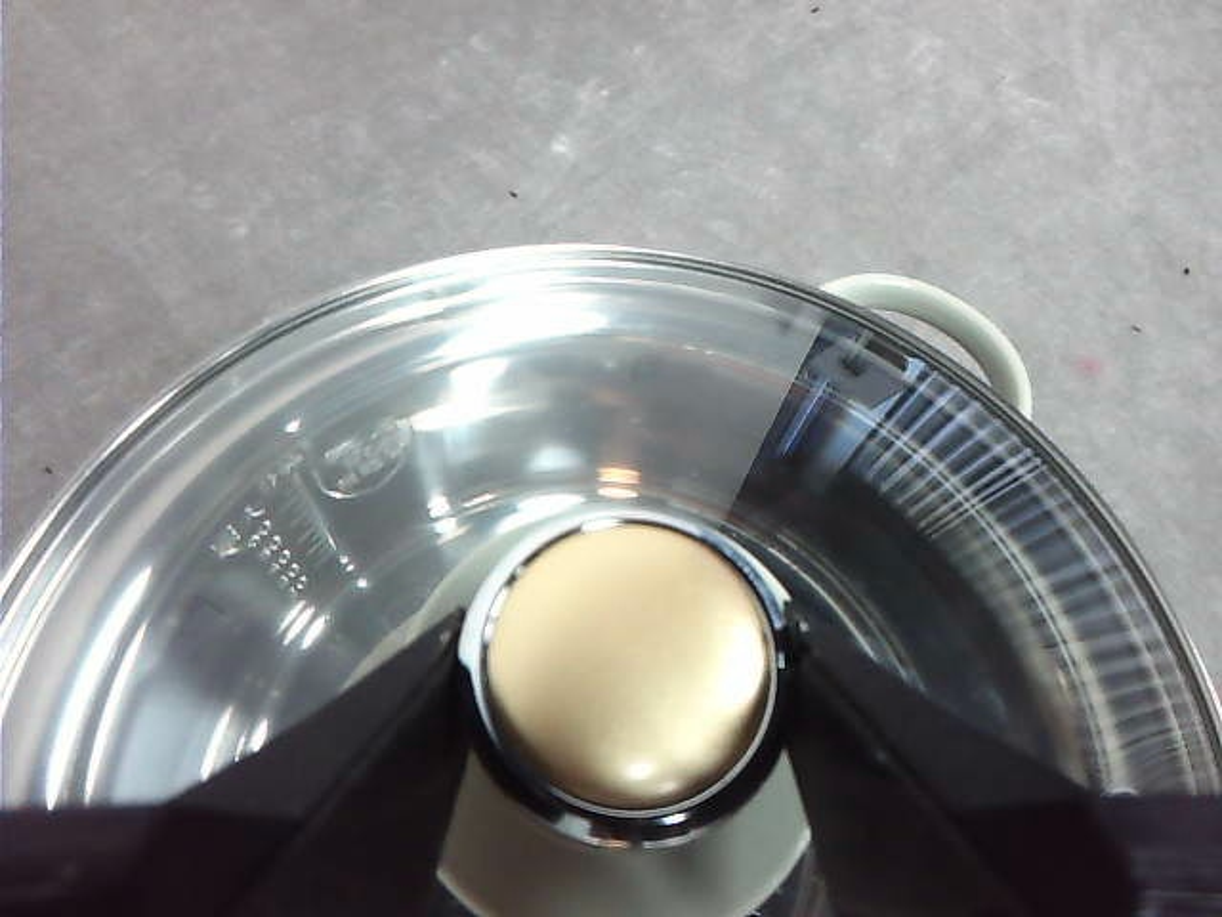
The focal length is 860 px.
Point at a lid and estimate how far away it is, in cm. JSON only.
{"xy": [273, 530], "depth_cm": 20.7}
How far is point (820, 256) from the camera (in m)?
0.413
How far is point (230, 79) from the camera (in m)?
0.440
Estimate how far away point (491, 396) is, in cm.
22.5
